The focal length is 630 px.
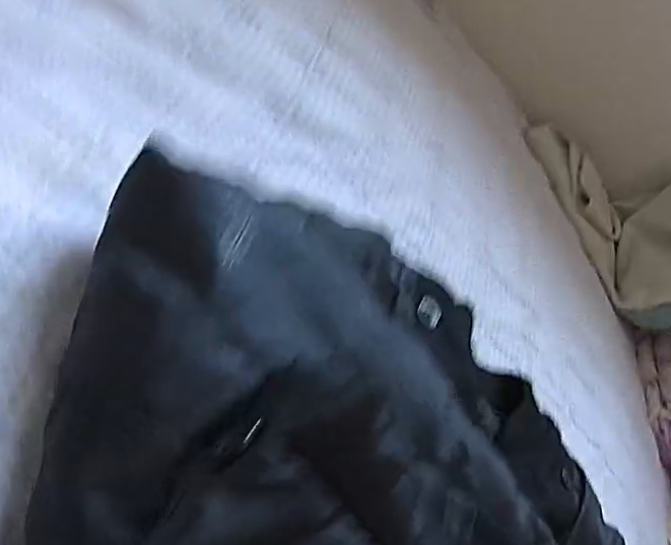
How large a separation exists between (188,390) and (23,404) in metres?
0.059

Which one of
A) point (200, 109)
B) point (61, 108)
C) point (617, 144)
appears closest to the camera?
point (61, 108)

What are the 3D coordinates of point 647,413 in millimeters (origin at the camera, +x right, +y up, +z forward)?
(466, -174, 824)

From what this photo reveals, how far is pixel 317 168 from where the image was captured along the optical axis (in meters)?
0.381

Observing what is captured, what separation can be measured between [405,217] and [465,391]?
0.445 feet

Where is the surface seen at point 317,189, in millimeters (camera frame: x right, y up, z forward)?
(-10, 50, 371)

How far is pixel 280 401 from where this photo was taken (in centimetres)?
17.7

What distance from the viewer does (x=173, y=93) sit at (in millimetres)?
315

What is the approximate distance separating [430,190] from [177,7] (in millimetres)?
243

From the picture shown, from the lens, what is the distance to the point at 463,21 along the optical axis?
2.804 feet

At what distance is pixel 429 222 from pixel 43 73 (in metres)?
0.299

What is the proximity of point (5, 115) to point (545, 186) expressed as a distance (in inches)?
29.95

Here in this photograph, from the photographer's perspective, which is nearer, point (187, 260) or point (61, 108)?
point (187, 260)

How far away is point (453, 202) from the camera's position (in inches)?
20.76

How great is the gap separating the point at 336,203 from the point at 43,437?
0.793 feet

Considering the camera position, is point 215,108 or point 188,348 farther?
point 215,108

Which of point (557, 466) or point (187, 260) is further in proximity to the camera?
point (557, 466)

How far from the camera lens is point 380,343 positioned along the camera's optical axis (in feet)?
0.788

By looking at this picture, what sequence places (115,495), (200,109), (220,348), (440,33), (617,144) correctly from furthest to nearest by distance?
1. (617,144)
2. (440,33)
3. (200,109)
4. (220,348)
5. (115,495)

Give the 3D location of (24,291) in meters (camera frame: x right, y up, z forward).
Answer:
(-0.106, -0.003, 0.197)

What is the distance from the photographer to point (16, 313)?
190mm

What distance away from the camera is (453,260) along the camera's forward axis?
473 millimetres

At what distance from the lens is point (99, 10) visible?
306 mm
